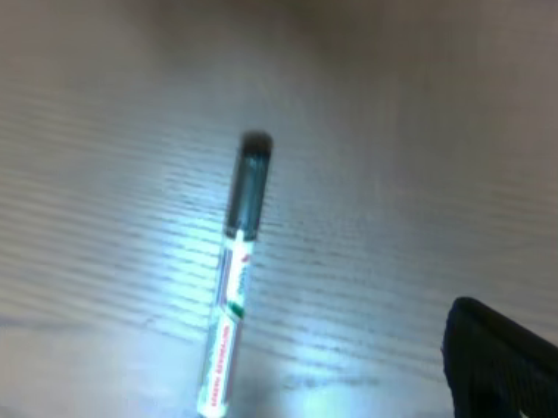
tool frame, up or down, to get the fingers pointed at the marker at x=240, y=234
Move the gripper down.

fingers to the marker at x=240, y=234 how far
The marker at x=240, y=234 is 10.8 cm away.

